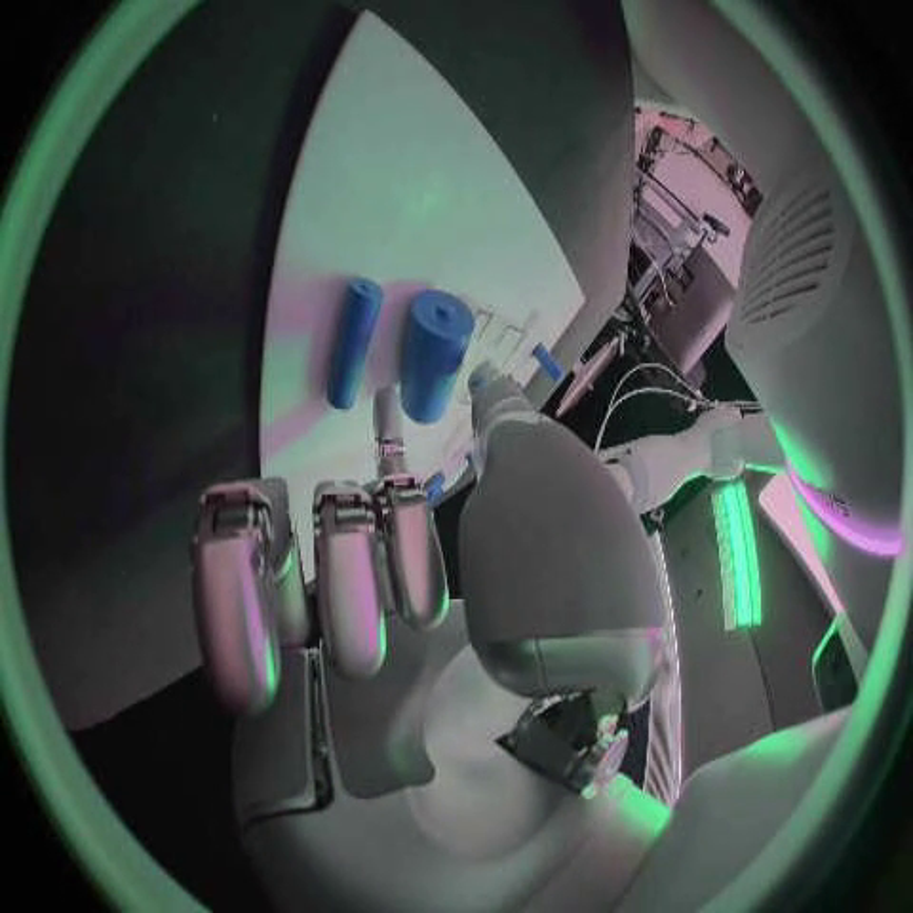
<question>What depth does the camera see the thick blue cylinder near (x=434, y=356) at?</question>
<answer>about 12.2 cm</answer>
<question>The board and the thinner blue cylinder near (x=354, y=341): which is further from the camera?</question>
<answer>the thinner blue cylinder</answer>
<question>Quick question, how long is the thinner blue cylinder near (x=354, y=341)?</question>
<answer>about 5.0 cm</answer>
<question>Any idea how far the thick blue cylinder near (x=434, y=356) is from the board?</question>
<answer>about 6.4 cm</answer>
